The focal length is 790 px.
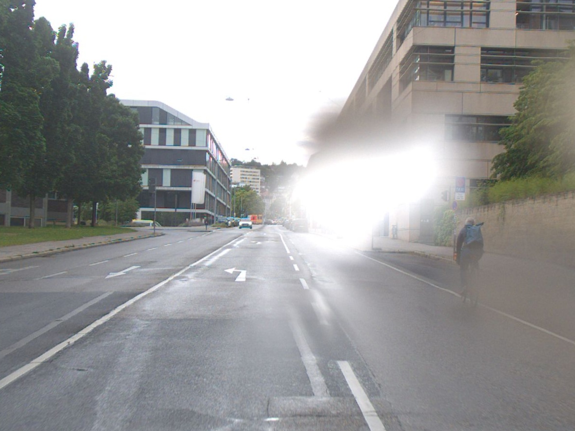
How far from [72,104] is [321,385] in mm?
53098

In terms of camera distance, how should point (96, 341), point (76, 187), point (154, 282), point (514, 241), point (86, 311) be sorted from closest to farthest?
point (96, 341) → point (86, 311) → point (154, 282) → point (514, 241) → point (76, 187)

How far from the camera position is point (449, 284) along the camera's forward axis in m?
19.8

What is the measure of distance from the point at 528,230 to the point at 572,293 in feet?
42.8

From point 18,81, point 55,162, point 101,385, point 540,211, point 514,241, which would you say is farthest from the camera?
point 55,162

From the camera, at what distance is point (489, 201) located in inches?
1514

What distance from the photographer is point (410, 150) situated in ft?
178

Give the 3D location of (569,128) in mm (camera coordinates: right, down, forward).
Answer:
(11706, -3445, 32735)

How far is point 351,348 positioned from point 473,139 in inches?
1866

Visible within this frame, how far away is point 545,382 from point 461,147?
1889 inches

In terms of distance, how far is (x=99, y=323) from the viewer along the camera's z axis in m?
11.1

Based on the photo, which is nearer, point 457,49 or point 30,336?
point 30,336

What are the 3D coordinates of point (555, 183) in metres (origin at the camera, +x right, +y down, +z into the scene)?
(10.14, -1.17, 29.89)

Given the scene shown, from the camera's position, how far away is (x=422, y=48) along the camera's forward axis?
54.9 m

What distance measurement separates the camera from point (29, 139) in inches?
1783

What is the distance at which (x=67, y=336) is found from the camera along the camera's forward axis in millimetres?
10098

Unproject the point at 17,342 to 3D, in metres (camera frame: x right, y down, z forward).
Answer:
(-3.29, 1.49, 9.60)

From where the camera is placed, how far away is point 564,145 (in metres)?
32.4

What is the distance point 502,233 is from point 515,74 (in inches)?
916

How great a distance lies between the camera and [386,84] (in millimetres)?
67838

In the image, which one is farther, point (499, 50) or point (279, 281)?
point (499, 50)

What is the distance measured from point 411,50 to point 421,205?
1077 centimetres

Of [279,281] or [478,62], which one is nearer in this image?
[279,281]
